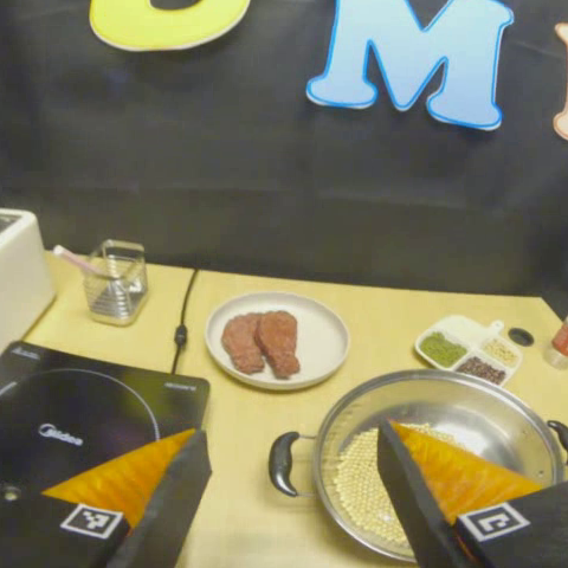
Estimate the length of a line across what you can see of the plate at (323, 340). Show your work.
Real span ≈ 22.4 cm
Edge pixels: (205, 341), (349, 341)
Span in pixels = 349 - 205 = 144 px
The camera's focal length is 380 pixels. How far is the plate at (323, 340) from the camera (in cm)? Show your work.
Distance = focal length · real span / span in pixels = 380 · 22.4 / 144 = 59.1 cm
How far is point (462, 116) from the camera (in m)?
0.630
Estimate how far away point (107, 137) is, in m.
0.630
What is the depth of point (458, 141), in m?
0.656
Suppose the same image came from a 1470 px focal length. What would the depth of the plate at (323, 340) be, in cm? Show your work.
Distance = focal length · real span / span in pixels = 1470 · 22.4 / 144 = 228.7 cm
